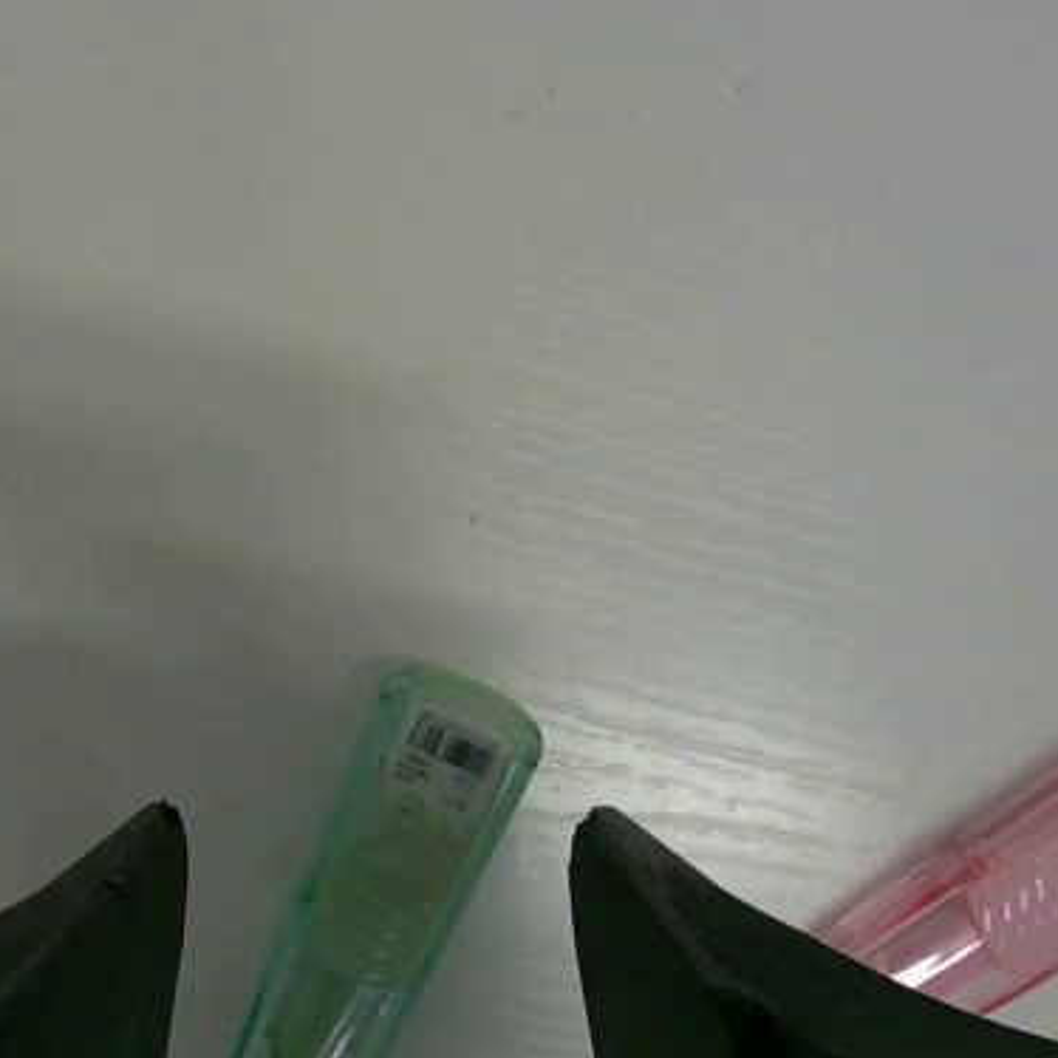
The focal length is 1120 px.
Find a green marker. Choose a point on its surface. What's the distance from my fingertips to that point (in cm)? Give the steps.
Where the fingertips would meet: at (378, 829), depth ≈ 14.9 cm
Green marker: at (445, 759), depth ≈ 17.0 cm
Ahead = object depth − fingertip depth = 17.0 − 14.9 = 2.1 cm
Right of the fingertips ≈ 1.0 cm
Down from the fingertips ≈ -0.8 cm
Total distance = √(ahead² + right² + down²) = √(2.1² + 1.0² + (-0.8)²) = 2.5 cm
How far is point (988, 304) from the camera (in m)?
0.187
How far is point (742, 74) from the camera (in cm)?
18.3
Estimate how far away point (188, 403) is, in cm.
17.8
